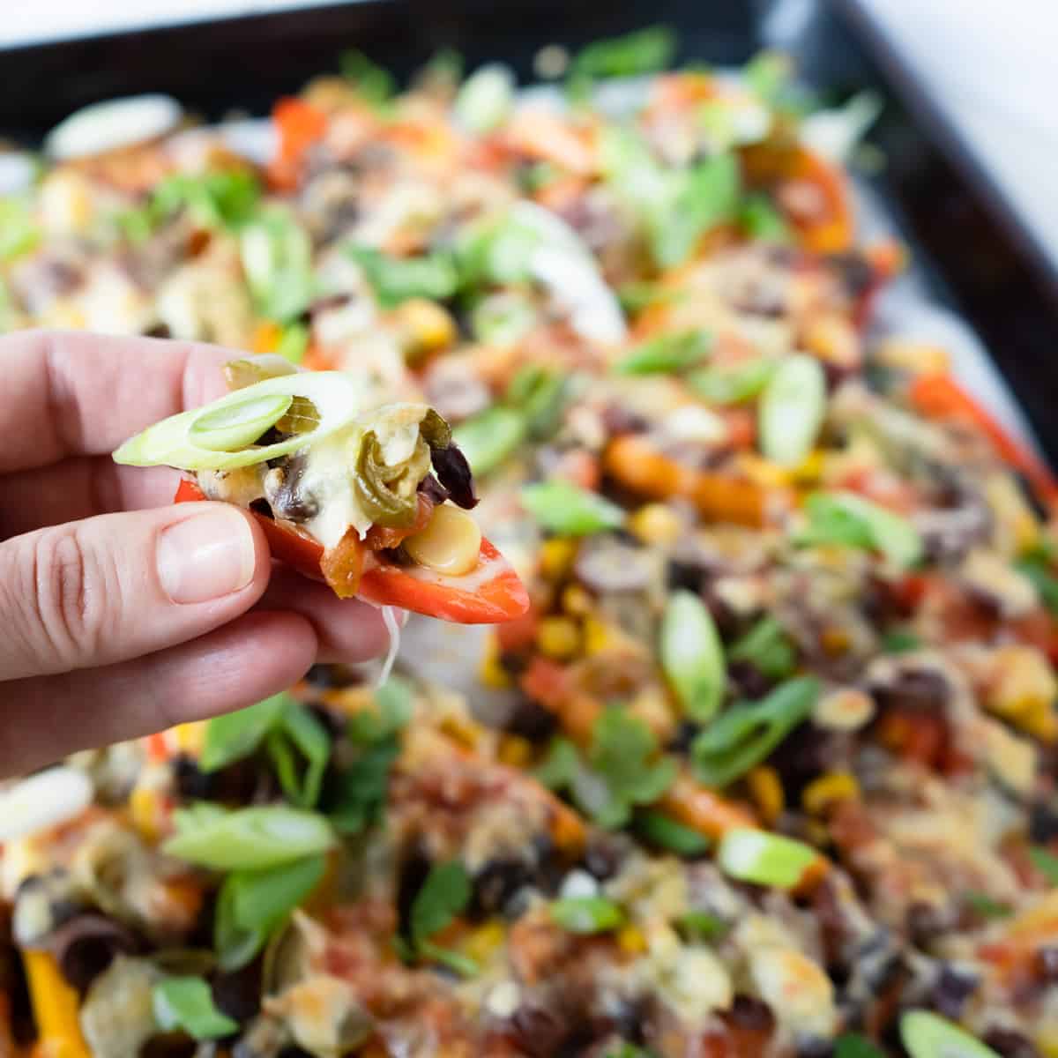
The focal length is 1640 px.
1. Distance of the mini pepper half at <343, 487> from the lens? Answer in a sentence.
It's about 222 mm away.
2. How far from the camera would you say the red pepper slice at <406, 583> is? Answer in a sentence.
The camera is 229 mm from the red pepper slice at <406, 583>.
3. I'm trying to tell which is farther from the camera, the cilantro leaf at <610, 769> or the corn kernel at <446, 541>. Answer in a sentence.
The more distant is the cilantro leaf.
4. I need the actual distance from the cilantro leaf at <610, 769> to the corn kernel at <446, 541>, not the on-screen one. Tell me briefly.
Around 103 mm.
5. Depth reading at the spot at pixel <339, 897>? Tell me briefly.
Estimated at 292 mm.
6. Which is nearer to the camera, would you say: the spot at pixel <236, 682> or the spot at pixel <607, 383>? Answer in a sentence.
The spot at pixel <236, 682> is in front.
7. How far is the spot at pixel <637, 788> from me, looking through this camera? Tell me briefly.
Looks like 315 mm.
